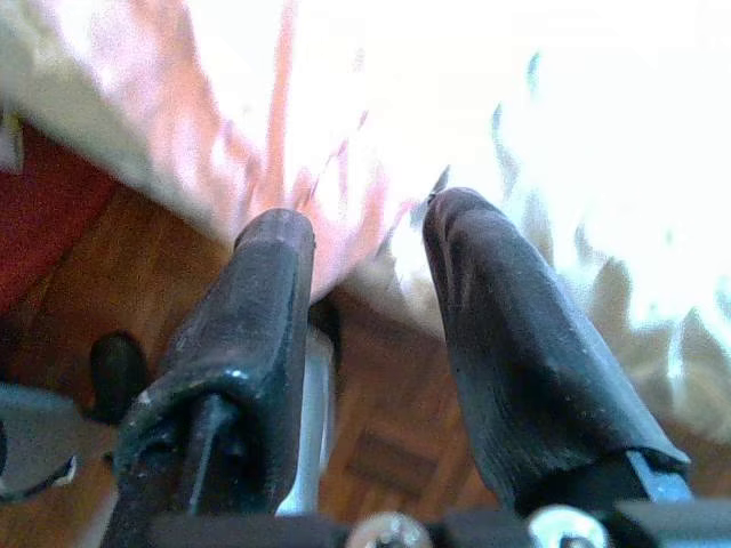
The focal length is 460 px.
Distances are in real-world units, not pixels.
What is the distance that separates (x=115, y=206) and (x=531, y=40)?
630 millimetres

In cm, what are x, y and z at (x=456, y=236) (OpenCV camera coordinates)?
(1.7, -0.6, 8.1)

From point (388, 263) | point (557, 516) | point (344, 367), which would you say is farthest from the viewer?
point (344, 367)

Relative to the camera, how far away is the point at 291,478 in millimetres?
71

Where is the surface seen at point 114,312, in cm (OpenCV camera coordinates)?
(-36.5, 6.2, 68.1)

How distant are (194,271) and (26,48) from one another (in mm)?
452

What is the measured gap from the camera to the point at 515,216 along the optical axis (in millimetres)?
254

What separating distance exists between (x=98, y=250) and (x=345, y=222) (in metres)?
0.564

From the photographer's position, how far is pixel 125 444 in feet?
0.211

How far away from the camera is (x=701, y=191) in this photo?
0.236 meters

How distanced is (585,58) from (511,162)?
63 mm

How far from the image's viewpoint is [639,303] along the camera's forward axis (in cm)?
26.6

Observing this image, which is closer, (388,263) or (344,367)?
(388,263)

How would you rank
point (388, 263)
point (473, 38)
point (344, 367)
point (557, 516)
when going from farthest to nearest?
point (344, 367) > point (388, 263) > point (473, 38) > point (557, 516)

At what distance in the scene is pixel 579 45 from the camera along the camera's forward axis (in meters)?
0.231

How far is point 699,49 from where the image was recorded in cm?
23.0

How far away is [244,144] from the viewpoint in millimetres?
242

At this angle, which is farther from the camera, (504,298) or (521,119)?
(521,119)

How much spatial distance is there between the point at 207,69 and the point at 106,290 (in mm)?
552

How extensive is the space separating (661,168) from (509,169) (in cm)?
7.8

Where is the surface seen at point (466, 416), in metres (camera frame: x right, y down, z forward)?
(0.018, 0.024, 0.076)

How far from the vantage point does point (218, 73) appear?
9.13 inches
